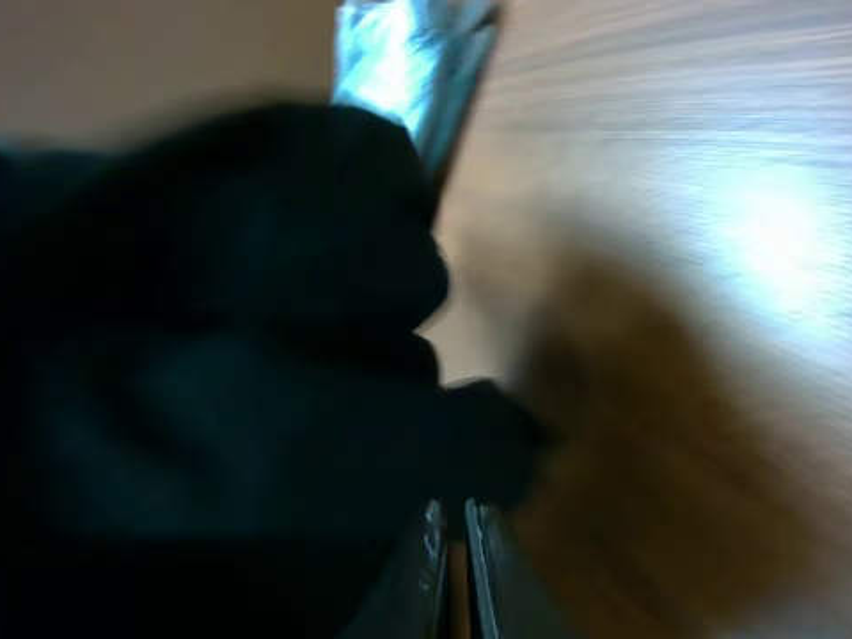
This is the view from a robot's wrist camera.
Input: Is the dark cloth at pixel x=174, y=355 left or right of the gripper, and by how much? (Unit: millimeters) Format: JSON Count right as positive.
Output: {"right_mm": -87}
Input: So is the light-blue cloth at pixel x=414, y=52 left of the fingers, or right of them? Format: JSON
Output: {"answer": "left"}
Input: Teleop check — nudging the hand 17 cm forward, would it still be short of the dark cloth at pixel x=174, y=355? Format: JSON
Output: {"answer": false}
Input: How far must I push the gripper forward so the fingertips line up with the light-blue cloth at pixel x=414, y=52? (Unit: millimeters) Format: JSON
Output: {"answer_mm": 433}
